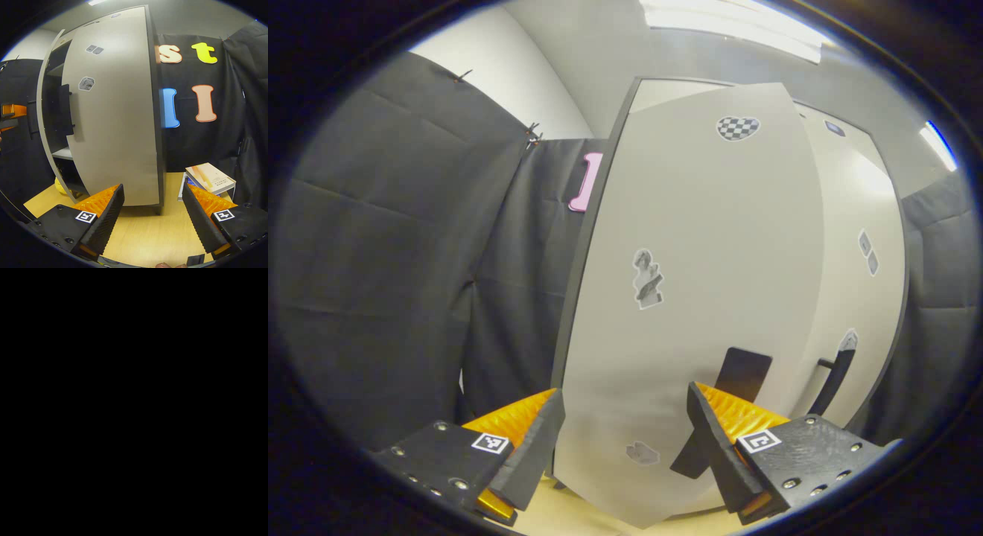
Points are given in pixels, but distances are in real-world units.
Going straight from point x=238, y=75 to point x=114, y=80 covers 878 millimeters.
The real-world distance between point x=72, y=142 and point x=206, y=88 is approximately 835 millimeters.
The distance between the camera and point x=114, y=80 comes out to 258 millimeters.
